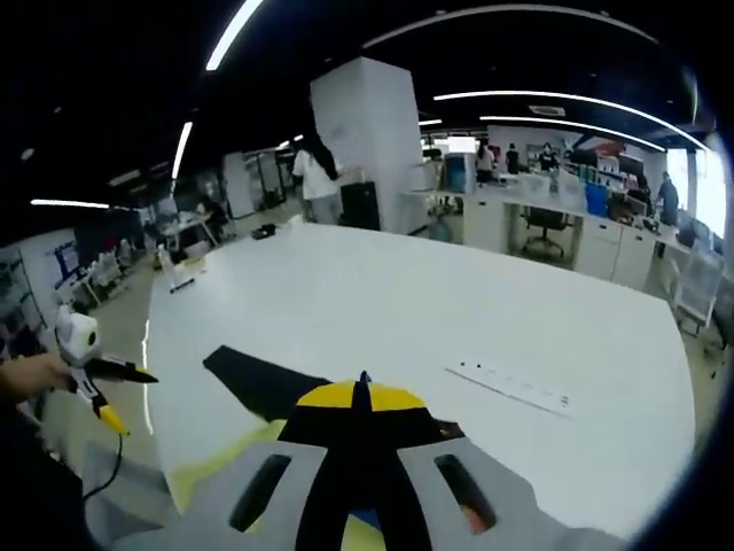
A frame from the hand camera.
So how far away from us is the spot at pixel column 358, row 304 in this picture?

67 cm

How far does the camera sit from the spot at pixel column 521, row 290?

60 cm

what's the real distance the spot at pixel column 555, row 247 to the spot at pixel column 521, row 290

272 cm

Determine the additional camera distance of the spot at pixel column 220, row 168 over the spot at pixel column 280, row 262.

368 cm

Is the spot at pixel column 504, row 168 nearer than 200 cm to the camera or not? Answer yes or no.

no

